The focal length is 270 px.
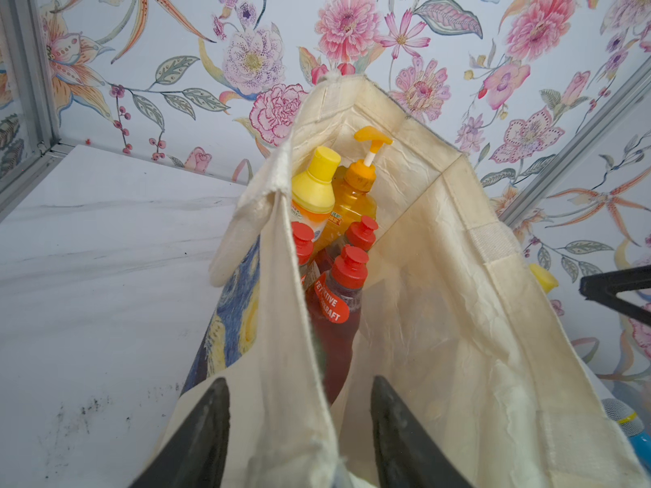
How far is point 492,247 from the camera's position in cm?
26.5

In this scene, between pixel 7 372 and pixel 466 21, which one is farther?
pixel 466 21

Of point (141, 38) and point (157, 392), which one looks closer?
point (157, 392)

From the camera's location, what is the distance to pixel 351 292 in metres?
0.23

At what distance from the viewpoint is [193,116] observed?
53.3 cm

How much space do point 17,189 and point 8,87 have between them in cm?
15.5

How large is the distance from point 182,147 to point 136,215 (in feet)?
0.68

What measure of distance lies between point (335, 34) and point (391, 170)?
1.108 feet

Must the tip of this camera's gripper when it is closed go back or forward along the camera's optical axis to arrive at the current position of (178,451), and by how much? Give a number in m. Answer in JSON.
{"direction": "back", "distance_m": 0.033}

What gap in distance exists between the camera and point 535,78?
0.67 metres

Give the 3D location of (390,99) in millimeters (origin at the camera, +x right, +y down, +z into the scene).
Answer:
(68, -146, 299)

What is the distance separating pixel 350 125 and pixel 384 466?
1.017 feet

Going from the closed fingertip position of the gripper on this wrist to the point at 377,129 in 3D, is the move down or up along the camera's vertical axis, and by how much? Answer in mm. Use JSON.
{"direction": "up", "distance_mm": 171}

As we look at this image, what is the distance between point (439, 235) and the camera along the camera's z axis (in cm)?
29.7

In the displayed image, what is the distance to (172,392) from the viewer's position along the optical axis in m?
0.28

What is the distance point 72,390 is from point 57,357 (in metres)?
0.04

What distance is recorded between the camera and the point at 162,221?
0.44m

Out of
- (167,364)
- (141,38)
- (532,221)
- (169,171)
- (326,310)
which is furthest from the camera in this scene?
(532,221)

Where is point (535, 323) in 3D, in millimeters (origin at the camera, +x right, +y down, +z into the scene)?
(159, 57, 227)

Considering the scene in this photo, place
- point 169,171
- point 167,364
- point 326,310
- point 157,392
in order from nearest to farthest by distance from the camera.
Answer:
1. point 326,310
2. point 157,392
3. point 167,364
4. point 169,171

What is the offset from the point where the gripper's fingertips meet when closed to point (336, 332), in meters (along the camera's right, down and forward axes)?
(0.016, 0.020, 0.136)

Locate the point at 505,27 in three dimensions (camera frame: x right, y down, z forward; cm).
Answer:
(36.4, -41.5, 58.4)

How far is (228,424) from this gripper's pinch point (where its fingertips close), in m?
0.03

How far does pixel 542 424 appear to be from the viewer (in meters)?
0.20

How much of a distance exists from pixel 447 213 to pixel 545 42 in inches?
23.67

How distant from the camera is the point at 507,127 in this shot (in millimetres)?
738

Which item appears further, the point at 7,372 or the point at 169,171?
the point at 169,171
